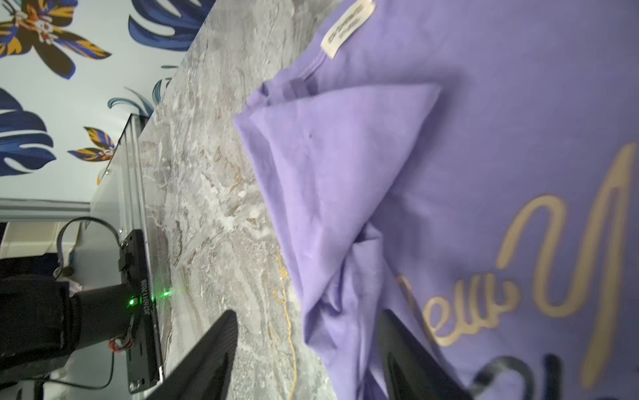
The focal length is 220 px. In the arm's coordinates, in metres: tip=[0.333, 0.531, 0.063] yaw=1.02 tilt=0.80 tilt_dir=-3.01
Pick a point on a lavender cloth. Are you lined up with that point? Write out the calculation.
Lavender cloth: pixel (442, 152)
Spot straight below the gripper: (342, 303)
Error right in the image ≈ 0.051 m
Error up in the image ≈ 0.074 m
Image right, in the arm's axes = (cos(yaw), sin(yaw)) = (cos(1.02), sin(1.02)) = (0.523, 0.852)
Image up, in the arm's axes = (-sin(yaw), cos(yaw)) = (-0.852, 0.523)
Move = error right × image right + error up × image up = 0.051 × (0.523, 0.852) + 0.074 × (-0.852, 0.523) = (-0.036, 0.082) m
Target = tip + move = (0.333, 0.531) + (-0.036, 0.082) = (0.297, 0.613) m
Length of the move = √((-0.036)² + 0.082²) = 0.090 m
Lined up (within 0.02 m)? 0.090 ≥ 0.02, so no
